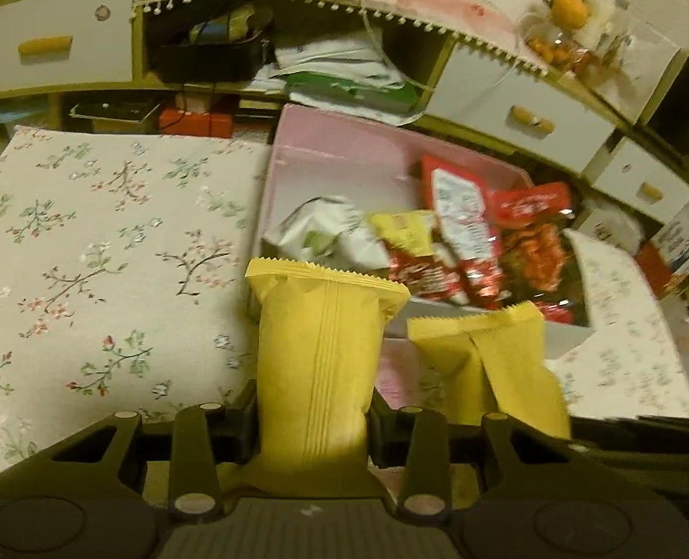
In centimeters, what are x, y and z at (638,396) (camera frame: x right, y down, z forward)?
(29.9, 11.0, 29.5)

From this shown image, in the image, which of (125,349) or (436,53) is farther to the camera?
(436,53)

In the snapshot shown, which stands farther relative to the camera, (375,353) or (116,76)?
(116,76)

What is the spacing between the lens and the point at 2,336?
164 mm

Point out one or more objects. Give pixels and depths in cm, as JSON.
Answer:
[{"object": "table stand white drawers", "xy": [50, 44], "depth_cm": 45.1}, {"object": "floral tablecloth", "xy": [87, 268], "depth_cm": 21.2}, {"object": "pink packet", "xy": [393, 362], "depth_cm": 23.5}, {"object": "yellow snack packet", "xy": [322, 352], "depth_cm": 12.9}]

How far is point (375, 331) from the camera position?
143mm

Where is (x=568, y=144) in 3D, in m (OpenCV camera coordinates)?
(0.527, -0.319, 0.762)

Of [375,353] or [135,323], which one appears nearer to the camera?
[375,353]

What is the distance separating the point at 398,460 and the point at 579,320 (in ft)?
0.746

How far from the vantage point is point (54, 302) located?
7.48 inches

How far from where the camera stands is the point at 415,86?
69.1 cm

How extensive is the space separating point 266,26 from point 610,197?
948mm

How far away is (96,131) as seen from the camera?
65.7 cm

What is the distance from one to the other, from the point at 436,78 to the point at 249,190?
21.00 inches

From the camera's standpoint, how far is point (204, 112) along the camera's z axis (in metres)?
0.677

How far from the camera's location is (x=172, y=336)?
0.205 metres

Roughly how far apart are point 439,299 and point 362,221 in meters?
0.065

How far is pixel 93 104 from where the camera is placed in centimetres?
60.4
